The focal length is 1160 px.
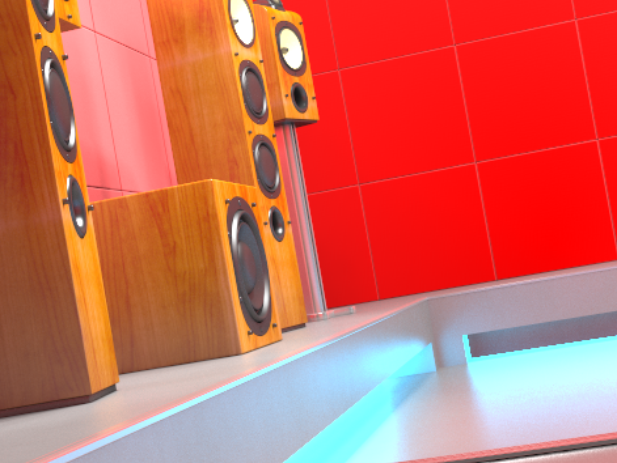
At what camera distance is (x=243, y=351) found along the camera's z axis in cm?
233

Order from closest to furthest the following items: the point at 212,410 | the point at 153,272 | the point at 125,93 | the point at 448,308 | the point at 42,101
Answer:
the point at 212,410
the point at 42,101
the point at 153,272
the point at 125,93
the point at 448,308

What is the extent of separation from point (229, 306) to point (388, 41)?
281 centimetres

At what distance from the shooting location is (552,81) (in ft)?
15.7

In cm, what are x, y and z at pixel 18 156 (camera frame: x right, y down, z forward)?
(-42, -11, 171)

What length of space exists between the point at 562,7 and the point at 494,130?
57 centimetres

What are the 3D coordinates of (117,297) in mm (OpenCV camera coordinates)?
(-392, 136, 2380)

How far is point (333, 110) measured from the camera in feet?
16.3

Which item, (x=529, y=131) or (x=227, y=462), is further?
(x=529, y=131)

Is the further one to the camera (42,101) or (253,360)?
(253,360)

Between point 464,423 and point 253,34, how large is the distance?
1.30 meters

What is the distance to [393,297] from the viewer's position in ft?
16.1

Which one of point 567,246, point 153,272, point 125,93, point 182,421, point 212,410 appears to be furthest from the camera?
point 567,246

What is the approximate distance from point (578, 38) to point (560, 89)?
22 centimetres

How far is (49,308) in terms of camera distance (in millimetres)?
1695

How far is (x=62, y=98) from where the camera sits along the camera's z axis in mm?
1801

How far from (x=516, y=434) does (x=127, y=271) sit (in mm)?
852

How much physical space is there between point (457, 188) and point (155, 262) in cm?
268

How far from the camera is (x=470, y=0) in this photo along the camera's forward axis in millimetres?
4856

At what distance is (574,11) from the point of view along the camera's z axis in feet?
15.7

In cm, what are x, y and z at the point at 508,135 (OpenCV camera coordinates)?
(83, -40, 482)

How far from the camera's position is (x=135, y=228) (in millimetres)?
2372

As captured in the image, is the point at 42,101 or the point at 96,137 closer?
the point at 42,101
